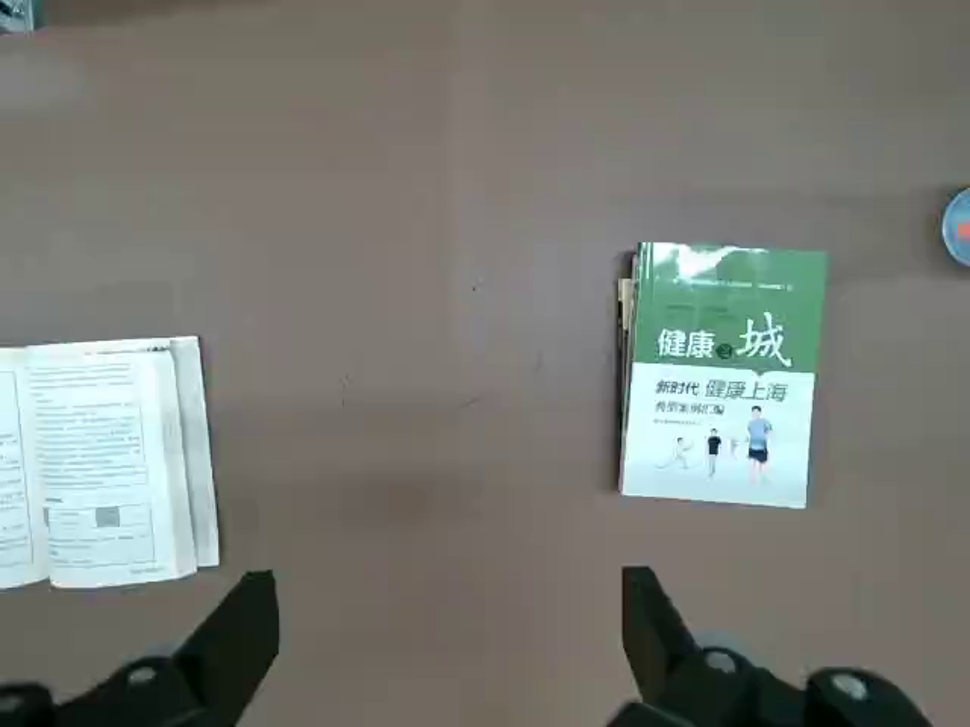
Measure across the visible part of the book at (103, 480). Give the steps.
Actual size ≈ 24.2 cm
Edges: (96, 343), (110, 585)
Apparent size = √((110 − 96)² + (585 − 343)²) = 242 px
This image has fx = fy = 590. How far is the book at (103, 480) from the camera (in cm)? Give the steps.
Depth = focal length × actual size ÷ apparent size = 590 × 24.2 ÷ 242 = 59.0 cm
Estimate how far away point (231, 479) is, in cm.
60.1
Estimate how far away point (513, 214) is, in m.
0.581
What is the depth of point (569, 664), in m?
0.606
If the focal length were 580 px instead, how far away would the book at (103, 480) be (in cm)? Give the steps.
Depth = focal length × actual size ÷ apparent size = 580 × 24.2 ÷ 242 = 58.0 cm
